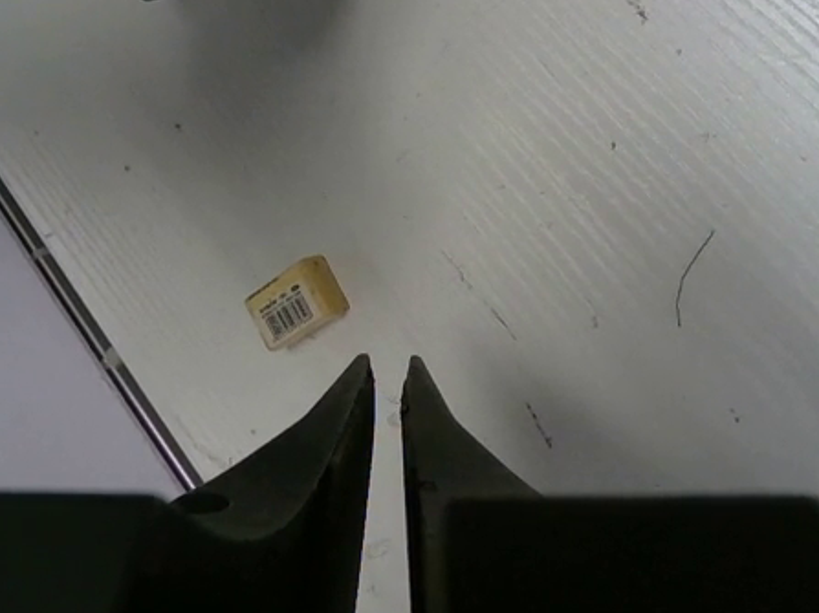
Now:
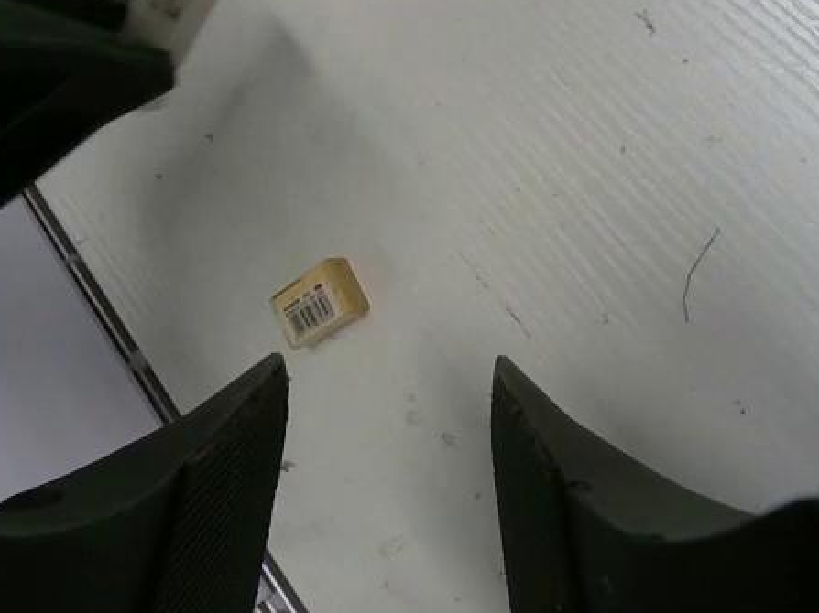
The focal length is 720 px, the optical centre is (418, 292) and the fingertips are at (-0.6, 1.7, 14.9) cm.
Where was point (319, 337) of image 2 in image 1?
[297, 338]
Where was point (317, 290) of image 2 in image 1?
[294, 291]
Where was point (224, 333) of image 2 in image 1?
[198, 333]
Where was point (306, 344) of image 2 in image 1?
[285, 346]
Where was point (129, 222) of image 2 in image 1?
[97, 215]
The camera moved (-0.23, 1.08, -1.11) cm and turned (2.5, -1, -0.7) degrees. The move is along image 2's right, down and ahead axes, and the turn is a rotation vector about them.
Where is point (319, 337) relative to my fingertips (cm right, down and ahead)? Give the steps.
Same point in image 1: (297, 338)
Lens distortion: small
Without the rotation = (297, 338) rotated by (-2.5, 1, 0.7) degrees = (309, 368)
Parallax in y = 368 - 337 = 31 px
Pixels from centre = 368 - 292 = 76 px
Depth = (focal length * move down - pixels from centre * move ahead) / parallax = (720 * 1.08 - 76 * (-1.11)) / 31 = (777.6 - (-84.36)) / 31 = 861.96 / 31 = 27.8 cm
Right of the camera = (x - centre x) * depth / focal length = (319 - 418) * 27.8 / 720 = -3.8 cm
Down from the camera = (y - centre y) * depth / focal length = (337 - 292) * 27.8 / 720 = 1.7 cm
From the fingertips = (right, down, depth) - fingertips = (-3.8, 1.7, 27.8) - (-0.6, 1.7, 14.9) = (-3.2, 0.0, 12.9) cm
Would closing now pinch that exact spot? no
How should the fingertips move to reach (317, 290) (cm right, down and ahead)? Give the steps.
Same point in image 1: (294, 291)
Lens distortion: small
Without the rotation = (294, 291) rotated by (-2.5, 1, 0.7) degrees = (307, 321)
Parallax in y = 321 - 290 = 31 px
Pixels from centre = 321 - 292 = 29 px
Depth = (focal length * move down - pixels from centre * move ahead) / parallax = (720 * 1.08 - 29 * (-1.11)) / 31 = (777.6 - (-32.19)) / 31 = 809.79 / 31 = 26.1 cm
Right of the camera = (x - centre x) * depth / focal length = (317 - 418) * 26.1 / 720 = -3.7 cm
Down from the camera = (y - centre y) * depth / focal length = (290 - 292) * 26.1 / 720 = -0.1 cm
From the fingertips = (right, down, depth) - fingertips = (-3.7, -0.1, 26.1) - (-0.6, 1.7, 14.9) = (-3.1, -1.8, 11.2) cm
Would closing now pinch that exact spot? no
